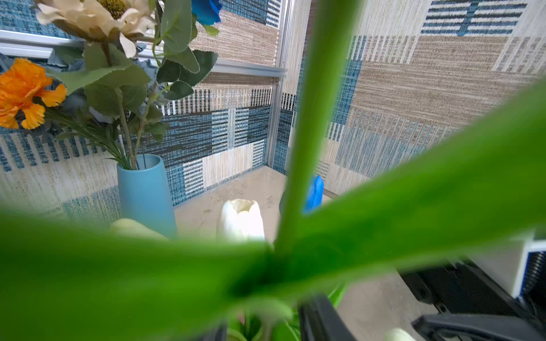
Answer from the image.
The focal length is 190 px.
> Someone sees this photo reflected in a mirror. Which half, left or right, should they look at to find the blue vase?
A: right
B: left
A
> If this photo were printed and then turned round through a half circle, which side would the blue vase be on, left or right?
A: right
B: left
A
